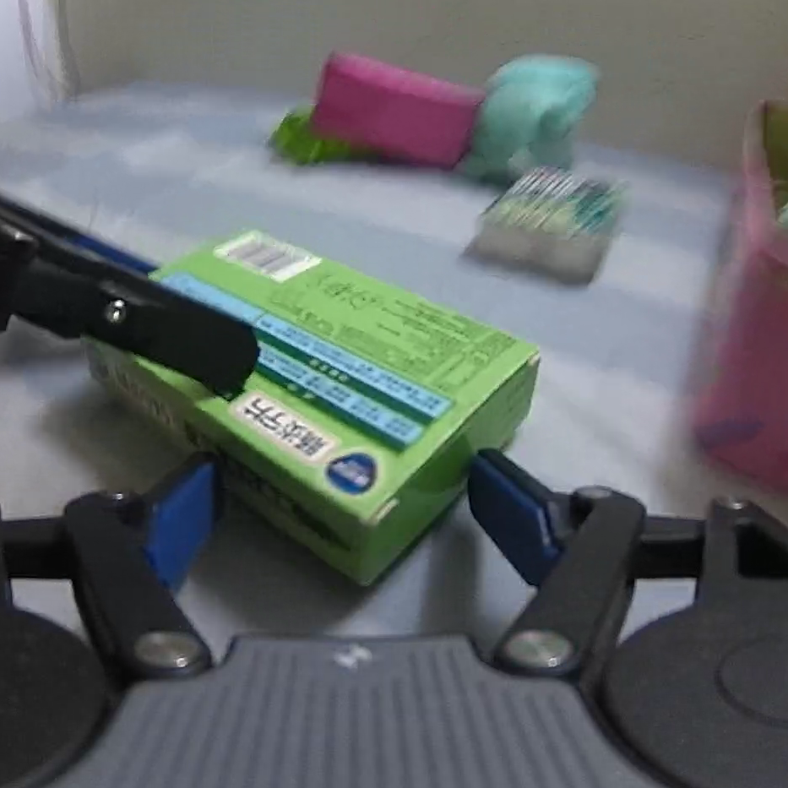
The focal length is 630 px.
After mirroring the image left-to-right, is the teal plush toy on the right or left side?
1. left
2. right

1

Would the left arm have the shorter reach to the teal plush toy, if arms stood at the photo's left and right edges?
1. no
2. yes

1

